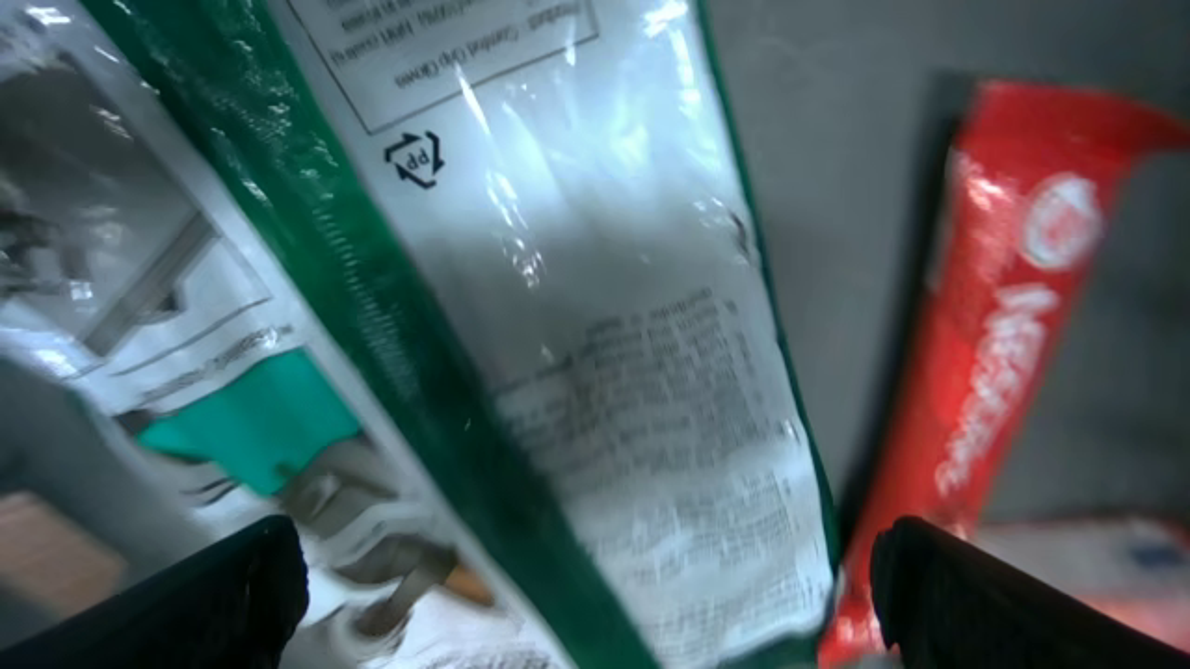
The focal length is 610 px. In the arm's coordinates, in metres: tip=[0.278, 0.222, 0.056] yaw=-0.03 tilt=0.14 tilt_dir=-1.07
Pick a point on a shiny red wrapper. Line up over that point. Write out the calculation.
Shiny red wrapper: at (1021, 296)
Where the gripper would land: (581, 407)
Error right in the picture ≈ 0.085 m
Error up in the picture ≈ 0.025 m
Picture right, in the arm's axes = (cos(yaw), sin(yaw)) = (cos(-0.03), sin(-0.03)) = (1.000, -0.030)
Picture up, in the arm's axes = (-sin(yaw), cos(yaw)) = (0.030, 1.000)
Move = error right * picture right + error up * picture up = 0.085 * (1.000, -0.030) + 0.025 * (0.030, 1.000) = (0.086, 0.022) m
New position = tip + move = (0.278, 0.222) + (0.086, 0.022) = (0.364, 0.244) m
Distance to move = sqrt(0.086^2 + 0.022^2) = 0.089 m
Already lined up (within 0.02 m)? 0.089 >= 0.02, so no
